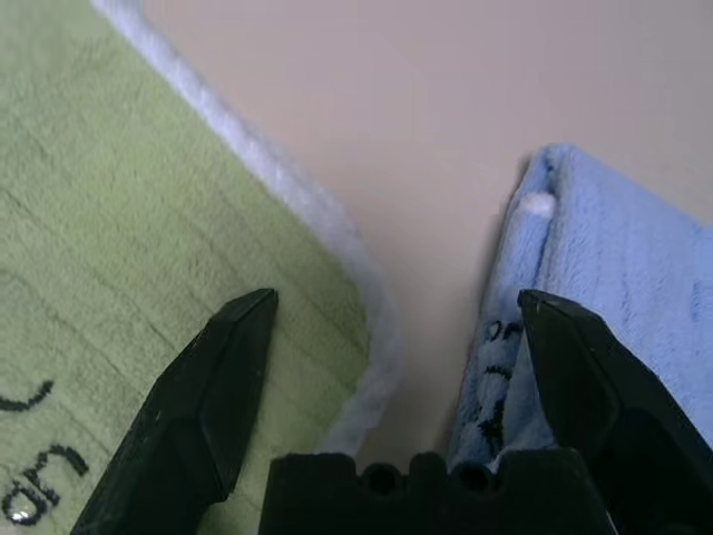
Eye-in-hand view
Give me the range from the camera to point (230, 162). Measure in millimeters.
147 millimeters.
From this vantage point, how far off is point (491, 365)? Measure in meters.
0.149 meters.
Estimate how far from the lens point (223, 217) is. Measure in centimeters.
14.3 centimeters.
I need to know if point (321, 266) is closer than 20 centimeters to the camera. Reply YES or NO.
YES.
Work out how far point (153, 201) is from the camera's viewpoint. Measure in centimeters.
13.6 centimeters.
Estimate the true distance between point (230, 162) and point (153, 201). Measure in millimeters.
28 millimeters.
